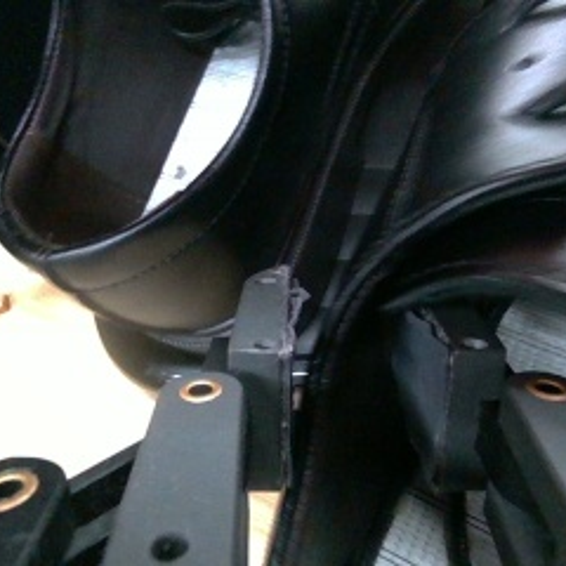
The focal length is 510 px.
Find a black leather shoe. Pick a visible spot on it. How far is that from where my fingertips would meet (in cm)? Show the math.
Where the fingertips would meet: pixel (343, 312), depth ≈ 11.2 cm
Black leather shoe: pixel (152, 265), depth ≈ 12.9 cm
Ahead = object depth - fingertip depth = 12.9 - 11.2 = 1.7 cm
Right of the fingertips ≈ -4.7 cm
Down from the fingertips ≈ -1.1 cm
Total distance = sqrt(ahead^2 + right^2 + down^2) = sqrt(1.7^2 + (-4.7)^2 + (-1.1)^2) = 5.1 cm
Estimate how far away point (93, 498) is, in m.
0.062
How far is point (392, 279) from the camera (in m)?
0.089
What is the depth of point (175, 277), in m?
0.137
